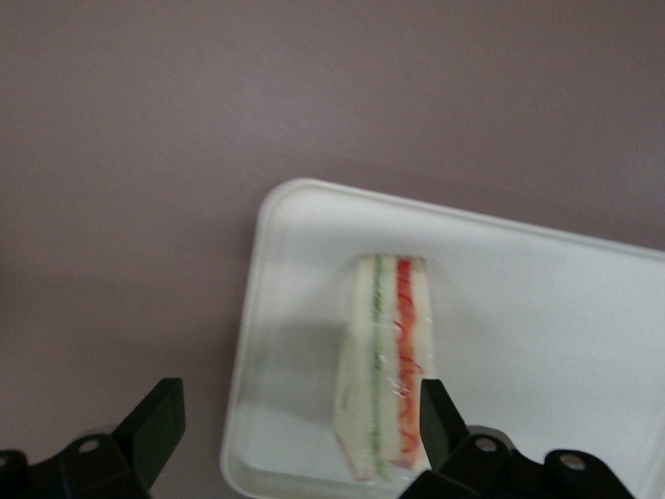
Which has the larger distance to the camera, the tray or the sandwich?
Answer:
the tray
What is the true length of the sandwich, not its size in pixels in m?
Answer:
0.145 meters
